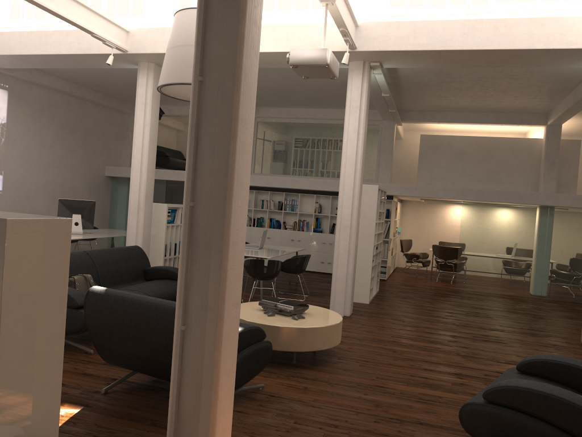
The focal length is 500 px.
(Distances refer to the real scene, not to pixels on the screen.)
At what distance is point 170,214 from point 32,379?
955 cm

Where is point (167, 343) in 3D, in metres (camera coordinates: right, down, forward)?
(-1.14, 1.15, 4.63)

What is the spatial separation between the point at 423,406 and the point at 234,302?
285cm

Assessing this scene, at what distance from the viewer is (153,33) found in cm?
1028

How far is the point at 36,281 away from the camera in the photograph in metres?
3.12

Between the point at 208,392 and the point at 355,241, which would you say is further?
the point at 355,241

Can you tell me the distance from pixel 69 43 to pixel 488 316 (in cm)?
1086

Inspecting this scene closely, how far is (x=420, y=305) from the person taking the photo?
38.5ft

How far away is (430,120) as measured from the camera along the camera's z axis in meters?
15.6

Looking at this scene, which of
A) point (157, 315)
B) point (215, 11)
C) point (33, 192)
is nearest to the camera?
point (215, 11)

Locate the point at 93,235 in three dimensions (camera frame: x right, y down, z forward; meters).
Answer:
(-5.07, 0.43, 12.94)

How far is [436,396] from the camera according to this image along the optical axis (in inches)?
234

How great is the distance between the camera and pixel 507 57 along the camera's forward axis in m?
8.92

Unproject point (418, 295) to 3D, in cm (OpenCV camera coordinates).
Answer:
(335, 202, 1329)

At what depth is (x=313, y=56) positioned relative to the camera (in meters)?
6.72

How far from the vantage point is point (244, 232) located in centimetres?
410

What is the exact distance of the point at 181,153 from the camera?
21.9m

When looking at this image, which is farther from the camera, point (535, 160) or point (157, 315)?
point (535, 160)

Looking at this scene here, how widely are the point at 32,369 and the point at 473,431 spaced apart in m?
3.42

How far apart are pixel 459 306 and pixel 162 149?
13290mm

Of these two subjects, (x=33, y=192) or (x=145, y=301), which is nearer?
(x=145, y=301)

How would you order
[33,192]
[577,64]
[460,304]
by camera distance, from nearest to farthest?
[577,64] < [460,304] < [33,192]

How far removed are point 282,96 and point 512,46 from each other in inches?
308
